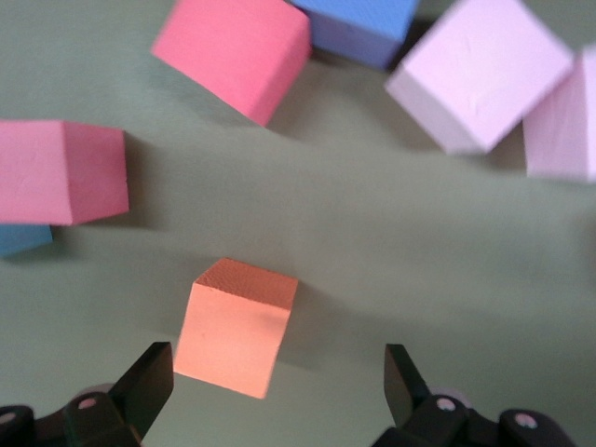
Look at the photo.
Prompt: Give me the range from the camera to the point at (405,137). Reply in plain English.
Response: The z-distance from the camera to the point at (405,137) is 9.7 inches.

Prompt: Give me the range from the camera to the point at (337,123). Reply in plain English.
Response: The z-distance from the camera to the point at (337,123) is 9.8 inches.

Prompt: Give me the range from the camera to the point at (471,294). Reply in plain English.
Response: The z-distance from the camera to the point at (471,294) is 10.3 inches.

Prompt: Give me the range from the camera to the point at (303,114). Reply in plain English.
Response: The z-distance from the camera to the point at (303,114) is 9.8 inches.

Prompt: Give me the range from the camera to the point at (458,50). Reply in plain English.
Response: The z-distance from the camera to the point at (458,50) is 7.1 inches.

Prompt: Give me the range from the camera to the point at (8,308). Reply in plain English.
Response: The z-distance from the camera to the point at (8,308) is 11.5 inches.

